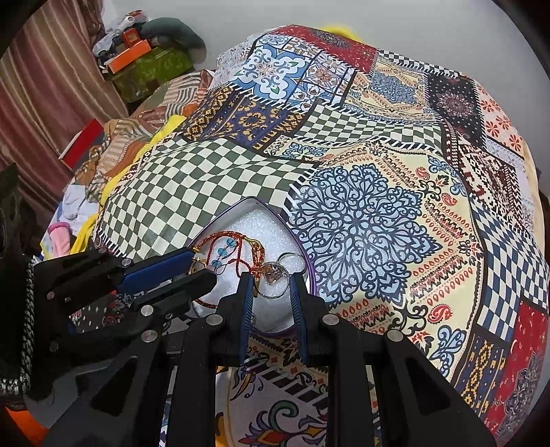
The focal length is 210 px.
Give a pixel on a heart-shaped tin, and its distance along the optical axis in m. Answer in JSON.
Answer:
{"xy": [308, 265], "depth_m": 0.131}

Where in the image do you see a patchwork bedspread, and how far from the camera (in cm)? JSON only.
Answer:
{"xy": [361, 220], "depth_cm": 15.4}

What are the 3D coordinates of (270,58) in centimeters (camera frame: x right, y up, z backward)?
(0.3, 31.3, -30.4)

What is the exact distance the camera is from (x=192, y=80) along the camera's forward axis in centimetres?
67.7

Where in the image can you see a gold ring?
(198, 266)

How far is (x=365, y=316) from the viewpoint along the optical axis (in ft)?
0.388

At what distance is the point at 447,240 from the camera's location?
0.386 feet

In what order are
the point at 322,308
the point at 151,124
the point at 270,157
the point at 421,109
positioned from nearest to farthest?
the point at 322,308, the point at 270,157, the point at 421,109, the point at 151,124

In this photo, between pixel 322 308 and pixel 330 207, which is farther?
pixel 330 207

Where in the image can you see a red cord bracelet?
(214,237)

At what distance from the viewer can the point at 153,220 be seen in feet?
0.640

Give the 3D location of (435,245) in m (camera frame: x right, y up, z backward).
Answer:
(0.126, -0.013, -0.123)

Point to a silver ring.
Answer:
(276, 279)

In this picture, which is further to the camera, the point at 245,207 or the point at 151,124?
the point at 151,124

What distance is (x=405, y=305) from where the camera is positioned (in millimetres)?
108

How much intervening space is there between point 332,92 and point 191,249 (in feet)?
1.077

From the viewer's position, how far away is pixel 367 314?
0.119m

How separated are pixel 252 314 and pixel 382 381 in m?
0.089

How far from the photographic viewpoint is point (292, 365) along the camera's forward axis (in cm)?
11.2

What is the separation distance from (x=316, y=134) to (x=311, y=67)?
162mm

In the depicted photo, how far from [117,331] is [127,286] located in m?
0.039

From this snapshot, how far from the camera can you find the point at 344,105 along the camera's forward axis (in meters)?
0.290
